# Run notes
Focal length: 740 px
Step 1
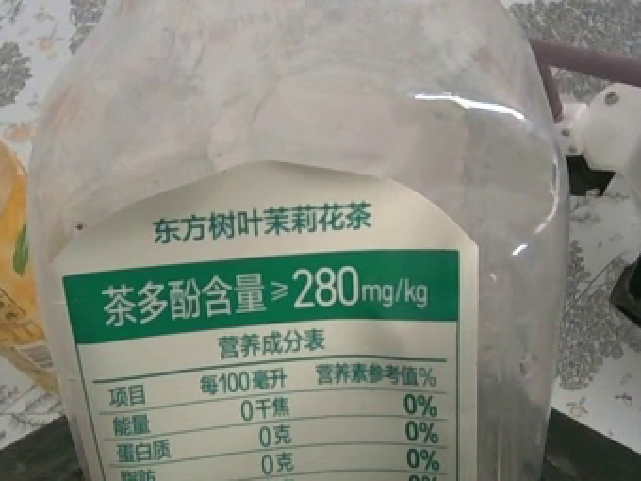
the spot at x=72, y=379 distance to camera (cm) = 8
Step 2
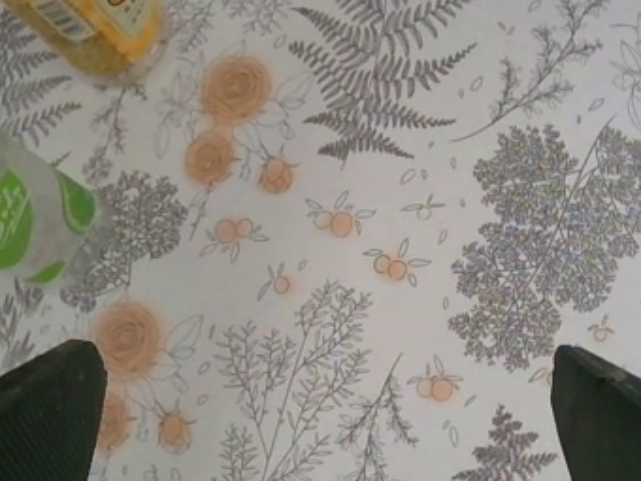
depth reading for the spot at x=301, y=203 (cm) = 38
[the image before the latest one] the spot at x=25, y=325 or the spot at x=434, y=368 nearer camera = spot at x=434, y=368
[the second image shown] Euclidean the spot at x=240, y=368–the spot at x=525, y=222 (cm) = 16
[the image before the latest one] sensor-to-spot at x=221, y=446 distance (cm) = 8
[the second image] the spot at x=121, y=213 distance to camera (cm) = 40
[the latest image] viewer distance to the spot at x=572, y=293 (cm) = 35
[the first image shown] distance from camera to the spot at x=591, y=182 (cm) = 32
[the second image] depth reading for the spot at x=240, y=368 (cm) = 37
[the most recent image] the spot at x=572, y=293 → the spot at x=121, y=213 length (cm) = 24
